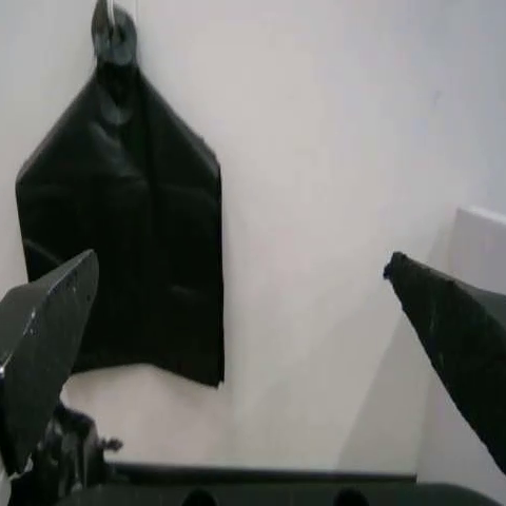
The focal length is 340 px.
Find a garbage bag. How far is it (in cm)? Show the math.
Location: (120, 183)
Edges: (17, 200), (220, 196)
Size in the image = sqrt((220 - 17)^2 + (200 - 196)^2) = 203 px
True size: about 29.7 cm
Depth = focal length * true size / size in the image = 340 * 29.7 / 203 = 49.7 cm
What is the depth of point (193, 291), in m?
0.513
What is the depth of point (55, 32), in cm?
49.0
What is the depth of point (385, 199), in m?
0.515
